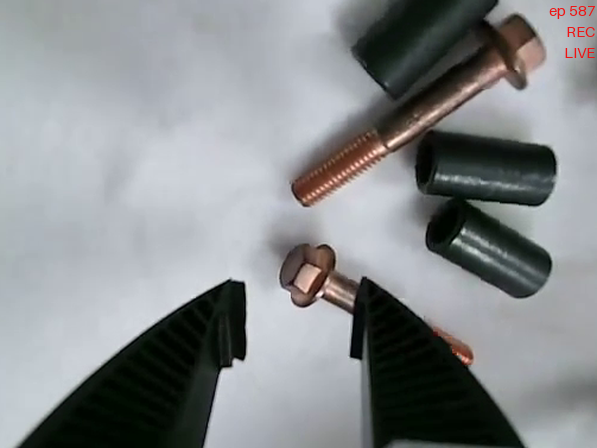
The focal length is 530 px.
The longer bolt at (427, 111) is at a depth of 15.0 cm.
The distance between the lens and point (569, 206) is 17.6 cm.
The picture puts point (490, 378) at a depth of 19.8 cm.
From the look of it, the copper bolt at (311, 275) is 16.4 cm from the camera.
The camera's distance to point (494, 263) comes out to 15.7 cm.
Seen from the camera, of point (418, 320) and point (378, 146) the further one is point (378, 146).
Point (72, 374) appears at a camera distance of 18.4 cm.
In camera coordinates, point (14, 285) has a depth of 17.1 cm.
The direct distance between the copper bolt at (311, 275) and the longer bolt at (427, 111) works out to 5.8 cm.
